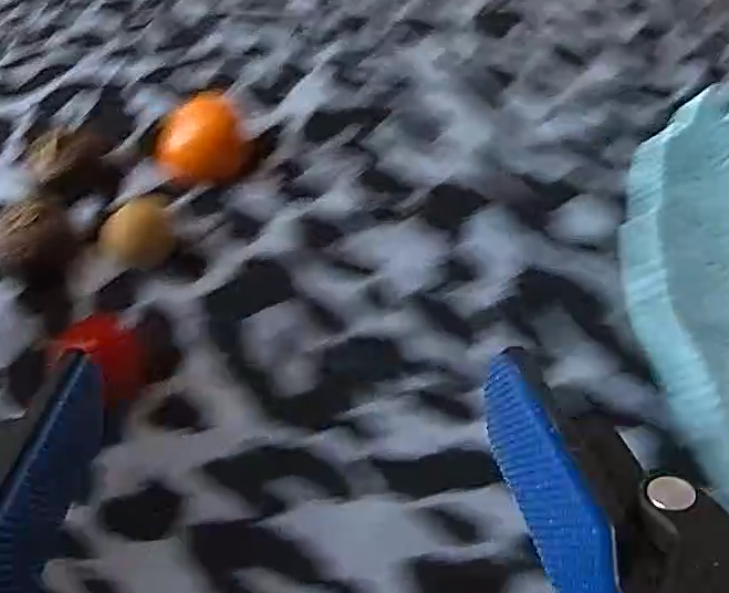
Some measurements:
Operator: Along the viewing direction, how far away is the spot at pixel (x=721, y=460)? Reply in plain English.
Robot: In camera coordinates, the spot at pixel (x=721, y=460) has a depth of 0.136 m.
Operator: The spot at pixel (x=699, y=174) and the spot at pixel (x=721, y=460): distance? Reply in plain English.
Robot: The straight-line distance between the spot at pixel (x=699, y=174) and the spot at pixel (x=721, y=460) is 0.112 m.
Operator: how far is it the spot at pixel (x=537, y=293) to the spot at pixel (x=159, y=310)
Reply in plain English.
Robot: The Euclidean distance from the spot at pixel (x=537, y=293) to the spot at pixel (x=159, y=310) measures 0.133 m.
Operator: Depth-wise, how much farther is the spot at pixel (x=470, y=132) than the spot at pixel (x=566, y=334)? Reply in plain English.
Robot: The spot at pixel (x=470, y=132) is more remote from the camera than the spot at pixel (x=566, y=334) by 0.078 m.
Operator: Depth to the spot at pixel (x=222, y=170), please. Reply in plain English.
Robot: The camera sees the spot at pixel (x=222, y=170) at a depth of 0.276 m.
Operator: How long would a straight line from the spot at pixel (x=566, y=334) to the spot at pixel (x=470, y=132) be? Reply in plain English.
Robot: The direct distance between the spot at pixel (x=566, y=334) and the spot at pixel (x=470, y=132) works out to 0.118 m.
